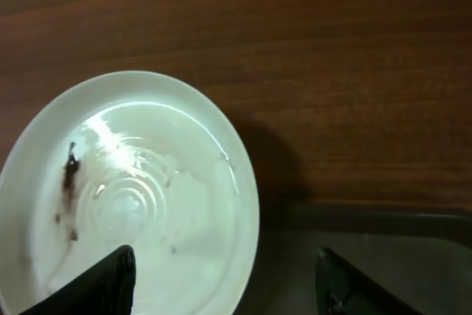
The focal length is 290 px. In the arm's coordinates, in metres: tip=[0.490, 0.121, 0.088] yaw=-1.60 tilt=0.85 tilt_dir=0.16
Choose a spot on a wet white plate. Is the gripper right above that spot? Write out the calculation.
Wet white plate: pixel (164, 201)
Spot straight below the gripper: (249, 266)
Gap right in the image: about -0.056 m
Gap up in the image: about 0.039 m
Image right, in the arm's axes = (cos(yaw), sin(yaw)) = (cos(-1.60), sin(-1.60)) = (-0.029, -1.000)
Image up, in the arm's axes = (-sin(yaw), cos(yaw)) = (1.000, -0.029)
Move = gap right * image right + gap up * image up = -0.056 * (-0.029, -1.000) + 0.039 * (1.000, -0.029) = (0.041, 0.055) m
New position = tip + move = (0.490, 0.121) + (0.041, 0.055) = (0.531, 0.176) m
Distance to move = sqrt(0.041^2 + 0.055^2) = 0.069 m
Lined up (within 0.02 m)? 0.069 >= 0.02, so no
